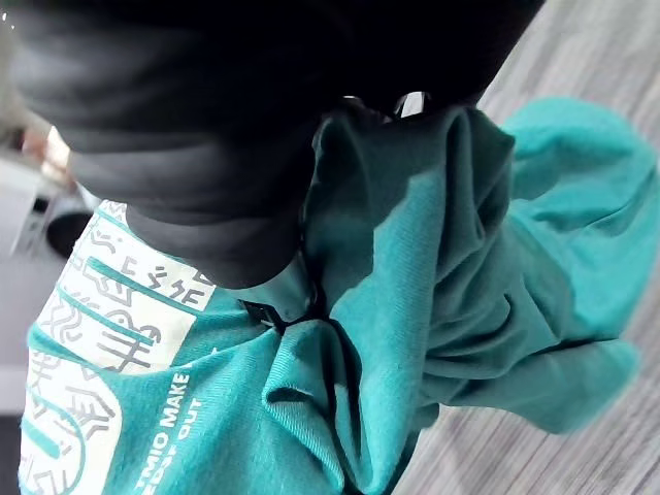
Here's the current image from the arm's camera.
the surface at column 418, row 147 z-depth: 0.058m
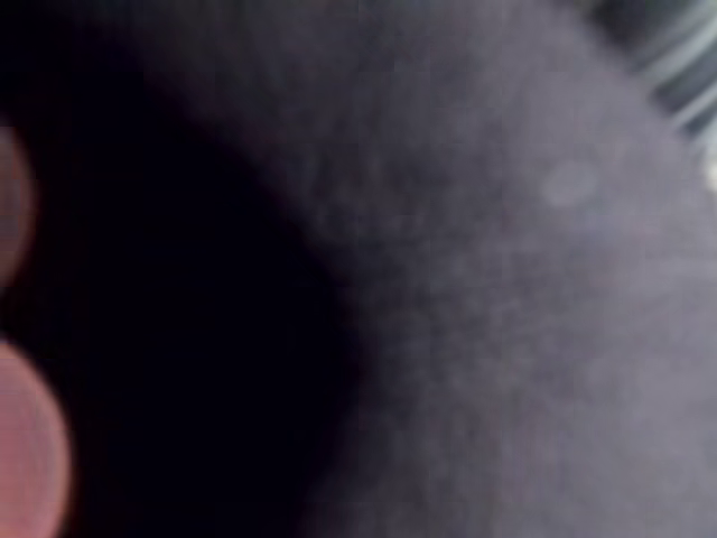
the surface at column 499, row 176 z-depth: 0.062m
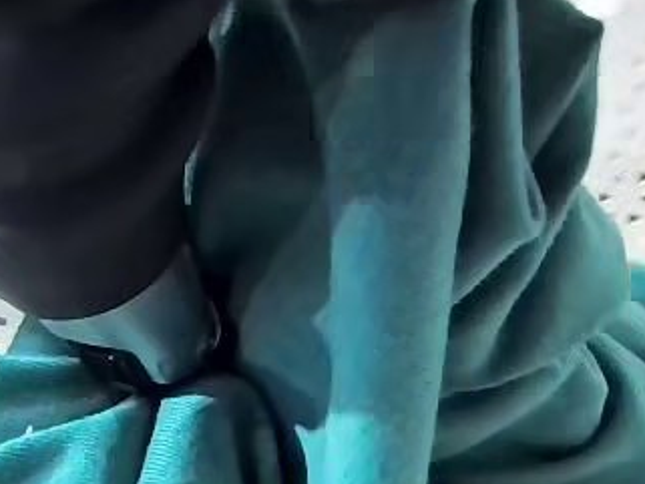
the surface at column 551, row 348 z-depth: 0.086m
